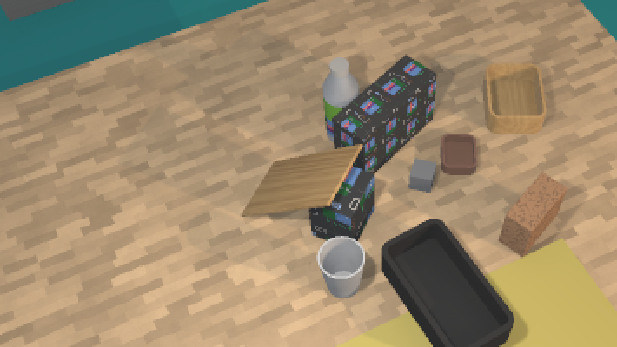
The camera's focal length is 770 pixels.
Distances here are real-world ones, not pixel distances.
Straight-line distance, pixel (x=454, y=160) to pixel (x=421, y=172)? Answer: 8.1 cm
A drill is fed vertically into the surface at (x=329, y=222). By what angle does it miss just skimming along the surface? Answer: 0°
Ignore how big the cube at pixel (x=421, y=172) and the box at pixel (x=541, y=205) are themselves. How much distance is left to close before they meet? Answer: 13.6 cm
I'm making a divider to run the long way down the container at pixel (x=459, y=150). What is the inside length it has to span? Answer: 6.1 cm
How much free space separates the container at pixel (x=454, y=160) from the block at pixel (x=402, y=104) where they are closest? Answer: 4.5 cm
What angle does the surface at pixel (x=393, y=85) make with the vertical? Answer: 90°
